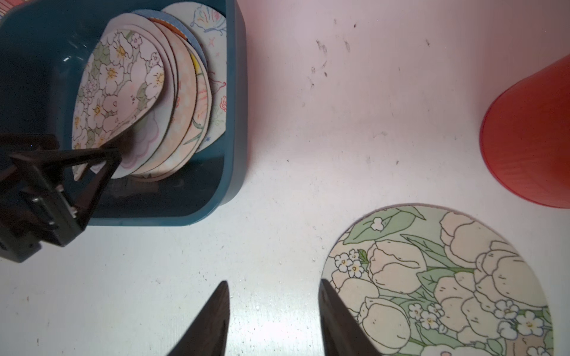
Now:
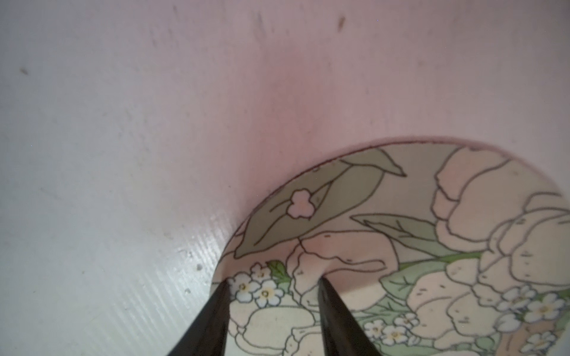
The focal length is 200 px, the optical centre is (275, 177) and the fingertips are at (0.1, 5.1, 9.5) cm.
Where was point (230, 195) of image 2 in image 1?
[347, 214]
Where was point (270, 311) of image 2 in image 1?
[355, 281]
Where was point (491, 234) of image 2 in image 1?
[476, 259]
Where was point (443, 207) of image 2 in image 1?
[446, 238]
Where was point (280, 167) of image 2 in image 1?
[370, 207]
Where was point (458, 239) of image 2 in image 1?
[458, 258]
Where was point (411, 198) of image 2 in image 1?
[429, 230]
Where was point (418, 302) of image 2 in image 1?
[441, 296]
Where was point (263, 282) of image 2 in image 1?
[354, 261]
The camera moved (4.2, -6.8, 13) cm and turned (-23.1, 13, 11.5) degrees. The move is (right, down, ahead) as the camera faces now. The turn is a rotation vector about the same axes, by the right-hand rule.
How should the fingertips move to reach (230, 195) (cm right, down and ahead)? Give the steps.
Match in image 1: (347, 214)
Lens distortion: small, but non-square pixels can throw off triangulation
Depth by eye ≈ 8.2 cm
Right of the camera = (x - centre x) * depth / focal length = (230 - 275) * 8.2 / 200 = -1.8 cm
Down from the camera = (y - centre y) * depth / focal length = (195 - 177) * 8.2 / 200 = 0.7 cm
From the fingertips = (right, down, depth) - fingertips = (-1.8, 0.7, 8.2) - (0.1, 5.1, 9.5) = (-1.9, -4.4, -1.3) cm
Between the fingers? no
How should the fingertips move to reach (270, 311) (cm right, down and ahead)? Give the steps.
Match in image 1: (355, 281)
Lens distortion: small
With the camera's turn undone = (355, 281) rotated by (23.1, -13, -11.5) degrees = (309, 179)
Disparity in y = 179 - 311 = -132 px
Pixels from centre = 179 - 177 = 2 px
Depth = (focal length * move down - pixels from centre * move ahead) / disparity = (200 * (-6.8) - 2 * 13) / (-132) = (-1360 - 26) / (-132) = -1386 / (-132) = 10.5 cm
Right of the camera ≈ -0.3 cm
Down from the camera ≈ 6.6 cm
From the fingertips = (right, down, depth) - fingertips = (-0.3, 6.6, 10.5) - (0.1, 5.1, 9.5) = (-0.4, 1.5, 1.0) cm
Between the fingers? maybe
